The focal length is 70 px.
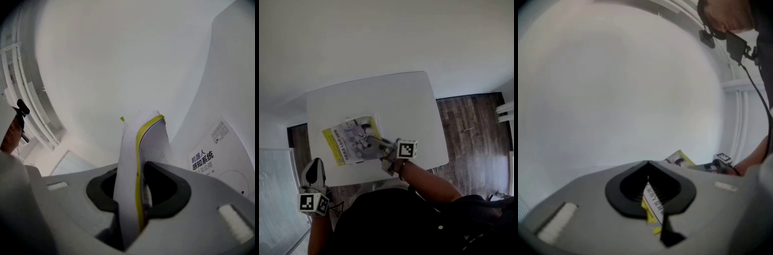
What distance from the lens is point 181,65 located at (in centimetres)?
21.4

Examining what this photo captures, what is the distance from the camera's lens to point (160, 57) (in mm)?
229

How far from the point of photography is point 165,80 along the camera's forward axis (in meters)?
0.28

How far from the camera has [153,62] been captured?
0.25m

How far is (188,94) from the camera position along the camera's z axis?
26.9cm

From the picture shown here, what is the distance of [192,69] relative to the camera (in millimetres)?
202

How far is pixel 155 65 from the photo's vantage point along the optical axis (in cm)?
25.6

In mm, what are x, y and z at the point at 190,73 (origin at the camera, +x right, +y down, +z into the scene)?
(261, -233, 215)

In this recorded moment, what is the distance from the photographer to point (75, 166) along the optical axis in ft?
4.21

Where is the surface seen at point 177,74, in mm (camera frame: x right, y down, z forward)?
(209, -232, 241)

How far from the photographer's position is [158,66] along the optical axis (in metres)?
0.25
